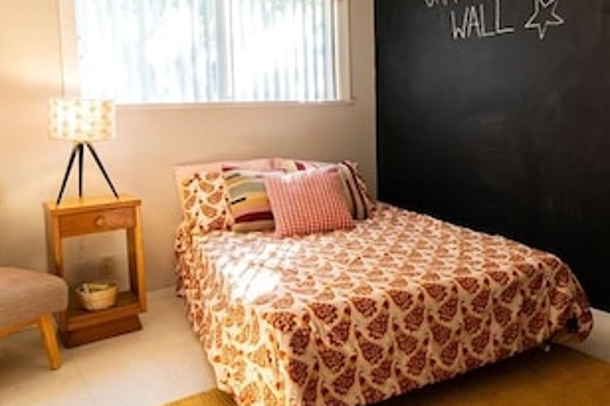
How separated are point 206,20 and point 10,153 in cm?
134

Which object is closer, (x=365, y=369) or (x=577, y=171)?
(x=365, y=369)

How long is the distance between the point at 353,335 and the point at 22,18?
2429mm

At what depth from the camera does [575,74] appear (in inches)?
110

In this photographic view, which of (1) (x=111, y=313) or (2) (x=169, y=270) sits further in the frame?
(2) (x=169, y=270)

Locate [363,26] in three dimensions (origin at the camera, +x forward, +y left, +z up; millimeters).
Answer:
(4176, -454, 1346)

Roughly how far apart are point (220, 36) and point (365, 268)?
6.52 feet

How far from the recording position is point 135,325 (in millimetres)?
3217

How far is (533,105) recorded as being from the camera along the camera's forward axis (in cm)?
307

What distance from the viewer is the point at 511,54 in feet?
10.3

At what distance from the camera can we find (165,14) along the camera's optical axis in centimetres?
348

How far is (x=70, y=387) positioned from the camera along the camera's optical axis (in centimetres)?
268

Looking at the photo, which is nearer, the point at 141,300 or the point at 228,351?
the point at 228,351

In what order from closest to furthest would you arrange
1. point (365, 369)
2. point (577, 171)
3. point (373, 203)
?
point (365, 369) → point (577, 171) → point (373, 203)

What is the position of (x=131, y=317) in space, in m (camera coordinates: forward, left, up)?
(3.22, 0.89, -0.59)

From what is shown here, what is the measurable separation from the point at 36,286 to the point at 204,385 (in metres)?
0.84

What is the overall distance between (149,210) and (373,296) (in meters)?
1.87

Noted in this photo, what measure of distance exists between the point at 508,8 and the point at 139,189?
2.44 metres

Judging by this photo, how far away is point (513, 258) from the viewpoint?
2495mm

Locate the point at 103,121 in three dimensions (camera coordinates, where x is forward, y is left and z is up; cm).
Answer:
(302, 101, 43)

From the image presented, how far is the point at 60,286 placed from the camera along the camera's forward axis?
273 centimetres

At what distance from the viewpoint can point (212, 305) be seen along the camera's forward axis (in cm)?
261

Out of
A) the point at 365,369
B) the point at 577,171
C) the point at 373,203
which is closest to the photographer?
the point at 365,369
